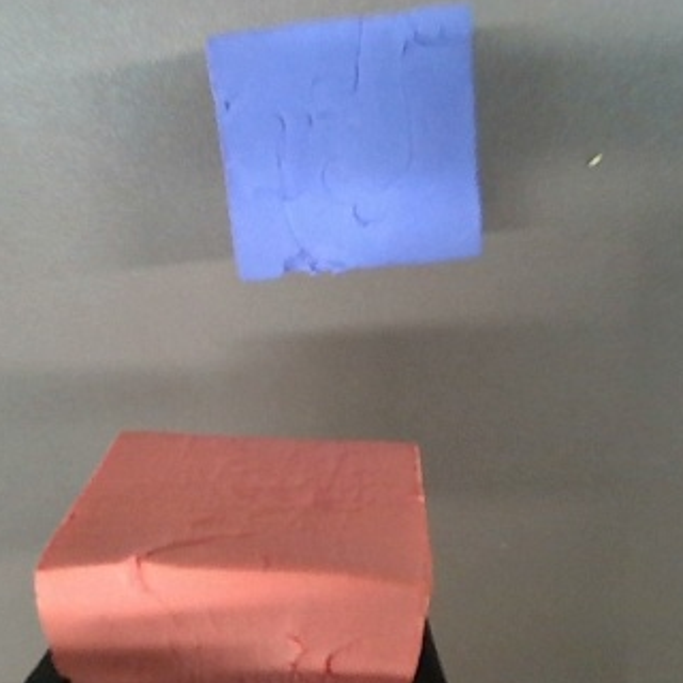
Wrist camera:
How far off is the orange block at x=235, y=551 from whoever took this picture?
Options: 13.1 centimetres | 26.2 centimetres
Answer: 13.1 centimetres
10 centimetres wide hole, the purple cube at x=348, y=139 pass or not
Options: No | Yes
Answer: Yes
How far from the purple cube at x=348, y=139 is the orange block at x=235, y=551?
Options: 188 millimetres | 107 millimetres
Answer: 107 millimetres
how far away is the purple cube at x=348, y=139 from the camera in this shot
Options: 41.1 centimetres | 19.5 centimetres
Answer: 19.5 centimetres
